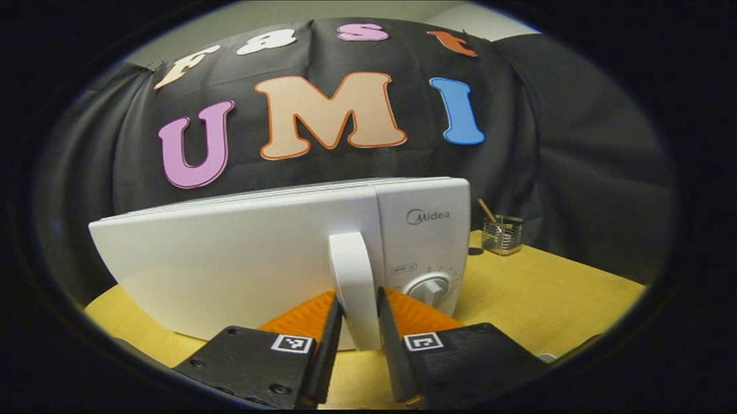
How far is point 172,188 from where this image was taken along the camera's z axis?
41.3 centimetres

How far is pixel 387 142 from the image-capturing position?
19.96 inches

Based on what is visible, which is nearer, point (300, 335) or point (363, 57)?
point (300, 335)

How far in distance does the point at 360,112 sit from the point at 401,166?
0.19 m

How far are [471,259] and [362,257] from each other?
1.310 ft

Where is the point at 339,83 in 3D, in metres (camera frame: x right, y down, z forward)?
(-0.067, -0.355, 0.456)

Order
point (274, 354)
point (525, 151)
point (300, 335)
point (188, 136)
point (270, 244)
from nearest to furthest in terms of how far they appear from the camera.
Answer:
point (274, 354) → point (300, 335) → point (270, 244) → point (188, 136) → point (525, 151)

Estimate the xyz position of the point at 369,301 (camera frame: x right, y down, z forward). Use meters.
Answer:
(0.001, 0.060, 0.110)

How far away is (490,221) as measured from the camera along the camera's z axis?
458 millimetres

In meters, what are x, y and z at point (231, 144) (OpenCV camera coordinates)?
(-0.336, -0.178, 0.429)

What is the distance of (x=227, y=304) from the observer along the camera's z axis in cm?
12.6

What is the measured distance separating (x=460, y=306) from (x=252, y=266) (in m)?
0.28

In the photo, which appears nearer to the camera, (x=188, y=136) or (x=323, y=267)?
(x=323, y=267)

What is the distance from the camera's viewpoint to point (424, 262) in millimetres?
143

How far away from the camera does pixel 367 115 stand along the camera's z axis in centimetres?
48.3

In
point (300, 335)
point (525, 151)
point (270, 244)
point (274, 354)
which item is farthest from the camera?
point (525, 151)

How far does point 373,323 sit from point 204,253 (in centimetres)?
12.6

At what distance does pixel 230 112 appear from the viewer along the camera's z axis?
16.19 inches

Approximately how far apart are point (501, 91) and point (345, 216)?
786 mm

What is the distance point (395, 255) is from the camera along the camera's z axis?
13.7cm

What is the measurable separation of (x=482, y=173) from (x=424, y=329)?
61.1cm

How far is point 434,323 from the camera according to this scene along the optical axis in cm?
8.6

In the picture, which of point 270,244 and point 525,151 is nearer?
point 270,244
